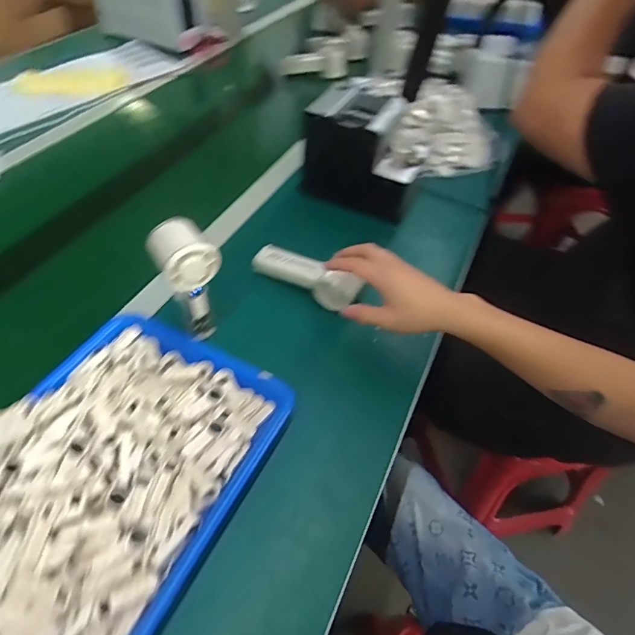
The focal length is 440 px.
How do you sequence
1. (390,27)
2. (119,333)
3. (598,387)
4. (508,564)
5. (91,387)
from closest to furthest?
(598,387) < (91,387) < (119,333) < (508,564) < (390,27)

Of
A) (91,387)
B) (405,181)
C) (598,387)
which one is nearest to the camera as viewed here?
(598,387)

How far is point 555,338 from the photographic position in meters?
0.450

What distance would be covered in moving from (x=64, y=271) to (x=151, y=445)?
377mm

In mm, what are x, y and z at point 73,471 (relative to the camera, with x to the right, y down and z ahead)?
(-224, 141, 407)

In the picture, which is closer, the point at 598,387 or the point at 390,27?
the point at 598,387

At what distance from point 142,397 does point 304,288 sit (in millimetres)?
254

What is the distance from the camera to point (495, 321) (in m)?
0.454

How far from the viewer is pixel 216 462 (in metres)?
0.443

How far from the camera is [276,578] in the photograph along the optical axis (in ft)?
1.307

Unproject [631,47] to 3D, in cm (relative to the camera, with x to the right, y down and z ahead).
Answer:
(72.2, -62.2, 102.1)

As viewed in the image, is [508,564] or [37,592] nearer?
[37,592]

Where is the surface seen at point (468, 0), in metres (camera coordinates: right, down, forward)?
(0.450, -0.946, 1.326)

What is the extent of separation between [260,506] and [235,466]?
0.052 metres

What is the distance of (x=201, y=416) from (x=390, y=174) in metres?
0.447

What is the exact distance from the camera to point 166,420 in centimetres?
45.9

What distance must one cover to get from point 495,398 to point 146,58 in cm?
110.1

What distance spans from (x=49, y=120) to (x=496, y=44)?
939mm

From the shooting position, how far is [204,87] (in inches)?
52.05

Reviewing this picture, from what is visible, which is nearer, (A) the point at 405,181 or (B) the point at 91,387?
(B) the point at 91,387

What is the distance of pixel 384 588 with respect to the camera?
3.219 feet

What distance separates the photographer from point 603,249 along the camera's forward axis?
0.706 m

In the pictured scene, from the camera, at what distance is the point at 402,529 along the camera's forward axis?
635 millimetres
